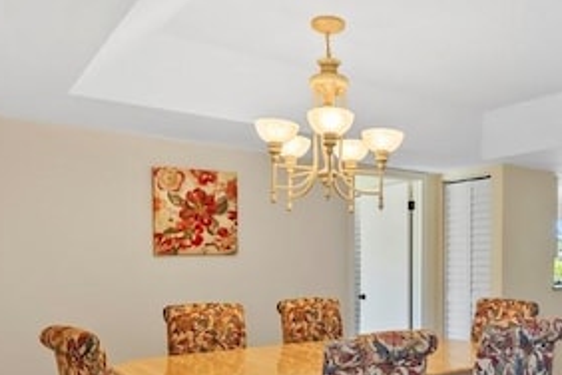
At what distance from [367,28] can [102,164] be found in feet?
6.33

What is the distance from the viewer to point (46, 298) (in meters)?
3.73

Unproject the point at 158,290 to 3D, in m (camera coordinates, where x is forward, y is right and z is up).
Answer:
(4.05, -0.80, -0.70)

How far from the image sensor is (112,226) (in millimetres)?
3950

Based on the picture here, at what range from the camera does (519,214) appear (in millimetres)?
4850

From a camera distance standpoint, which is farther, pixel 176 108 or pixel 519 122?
pixel 519 122

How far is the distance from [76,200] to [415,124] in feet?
7.39

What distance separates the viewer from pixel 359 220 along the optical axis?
573cm

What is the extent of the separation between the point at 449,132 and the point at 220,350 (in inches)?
90.0

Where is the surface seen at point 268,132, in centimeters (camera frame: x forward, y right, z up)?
(253, -4, 21)

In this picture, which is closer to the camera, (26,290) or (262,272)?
(26,290)

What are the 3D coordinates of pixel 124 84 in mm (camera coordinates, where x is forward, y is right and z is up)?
(3337, -793, 514)

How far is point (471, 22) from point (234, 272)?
237 cm

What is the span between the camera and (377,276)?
569cm

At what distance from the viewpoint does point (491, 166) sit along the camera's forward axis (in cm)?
480

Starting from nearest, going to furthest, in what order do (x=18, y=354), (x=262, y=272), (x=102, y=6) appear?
(x=102, y=6) → (x=18, y=354) → (x=262, y=272)

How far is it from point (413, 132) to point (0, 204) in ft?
8.58

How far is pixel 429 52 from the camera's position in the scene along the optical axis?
3.24 m

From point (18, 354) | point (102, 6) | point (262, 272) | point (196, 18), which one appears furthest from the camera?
point (262, 272)

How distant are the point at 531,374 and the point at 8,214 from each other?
3005 mm

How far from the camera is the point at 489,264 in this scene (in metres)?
4.84

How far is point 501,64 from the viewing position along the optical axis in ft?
11.1

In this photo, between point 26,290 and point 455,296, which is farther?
point 455,296
